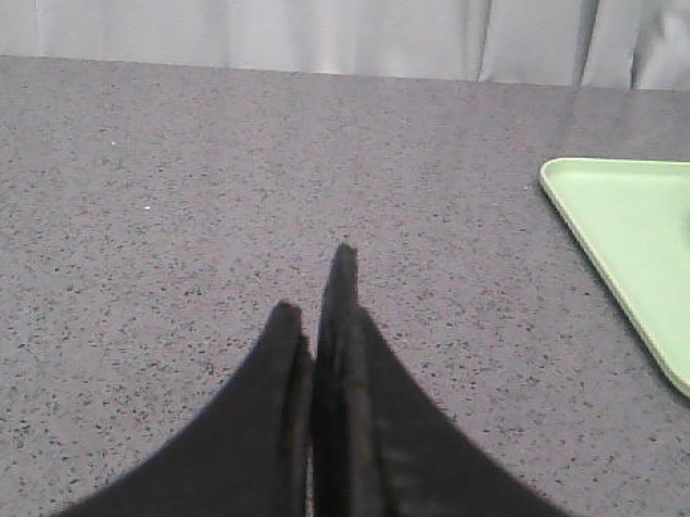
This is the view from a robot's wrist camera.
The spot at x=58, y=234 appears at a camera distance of 45.2 cm.
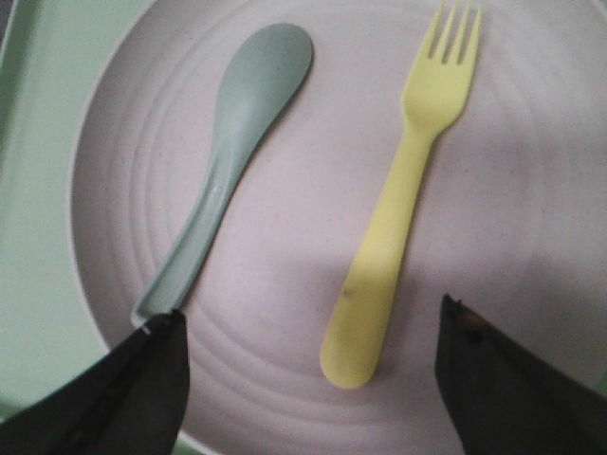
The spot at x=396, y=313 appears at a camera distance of 19.0 cm.
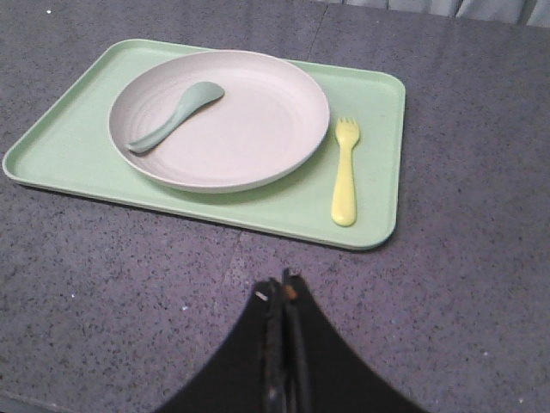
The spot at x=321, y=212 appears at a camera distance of 38.4 cm.
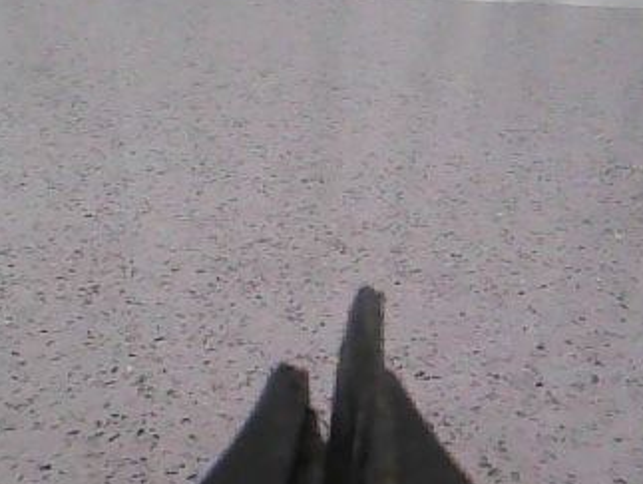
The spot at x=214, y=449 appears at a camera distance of 25.2 cm.
